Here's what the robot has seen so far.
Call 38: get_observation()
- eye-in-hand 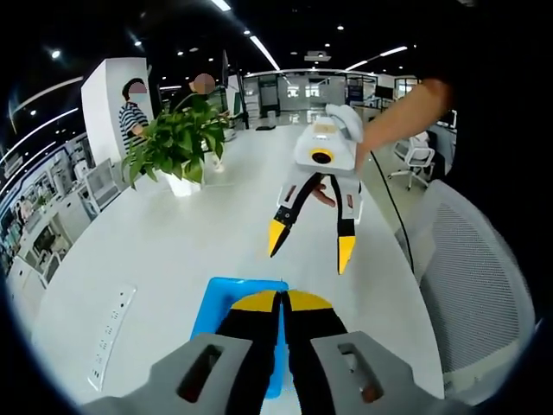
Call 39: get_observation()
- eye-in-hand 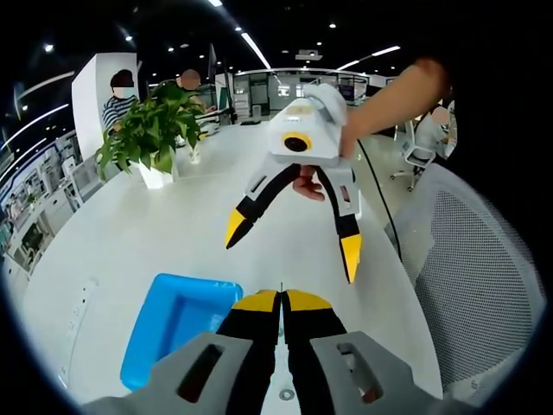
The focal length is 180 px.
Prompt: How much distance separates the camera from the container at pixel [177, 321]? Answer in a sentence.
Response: The container at pixel [177, 321] sits 0.18 m from the camera.

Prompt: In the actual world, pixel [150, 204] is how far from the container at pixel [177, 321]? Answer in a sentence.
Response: In the real scene, pixel [150, 204] and the container at pixel [177, 321] are separated by 0.39 m, point to point.

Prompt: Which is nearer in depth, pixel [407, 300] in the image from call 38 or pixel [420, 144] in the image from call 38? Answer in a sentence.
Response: Of pixel [407, 300] in the image from call 38 and pixel [420, 144] in the image from call 38, the camera is closer to pixel [407, 300] in the image from call 38.

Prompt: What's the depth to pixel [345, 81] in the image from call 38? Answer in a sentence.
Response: Pixel [345, 81] in the image from call 38 has a depth from the camera of 4.37 m.

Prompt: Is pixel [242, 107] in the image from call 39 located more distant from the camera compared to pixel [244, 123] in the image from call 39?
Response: Yes

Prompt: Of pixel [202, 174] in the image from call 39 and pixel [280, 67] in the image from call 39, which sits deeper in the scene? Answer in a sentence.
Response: Of the pair pixel [202, 174] in the image from call 39 and pixel [280, 67] in the image from call 39, the one farther out is pixel [280, 67] in the image from call 39.

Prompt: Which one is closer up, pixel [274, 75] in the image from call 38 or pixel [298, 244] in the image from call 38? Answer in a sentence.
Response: When pixel [274, 75] in the image from call 38 and pixel [298, 244] in the image from call 38 are compared by distance to the camera, the closer is pixel [298, 244] in the image from call 38.

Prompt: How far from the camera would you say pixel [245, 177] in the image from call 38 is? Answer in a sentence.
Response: Pixel [245, 177] in the image from call 38 sits 0.67 m from the camera.

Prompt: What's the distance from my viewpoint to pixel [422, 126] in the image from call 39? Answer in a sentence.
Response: Seen from the camera, pixel [422, 126] in the image from call 39 lies at a depth of 1.44 m.

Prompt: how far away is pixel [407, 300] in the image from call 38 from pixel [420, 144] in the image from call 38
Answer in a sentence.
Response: Measured point to point, pixel [420, 144] in the image from call 38 and pixel [407, 300] in the image from call 38 are 2.02 m apart.

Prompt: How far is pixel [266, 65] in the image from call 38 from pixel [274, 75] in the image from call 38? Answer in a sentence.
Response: A string stretched from pixel [266, 65] in the image from call 38 to pixel [274, 75] in the image from call 38 would measure 0.39 m.

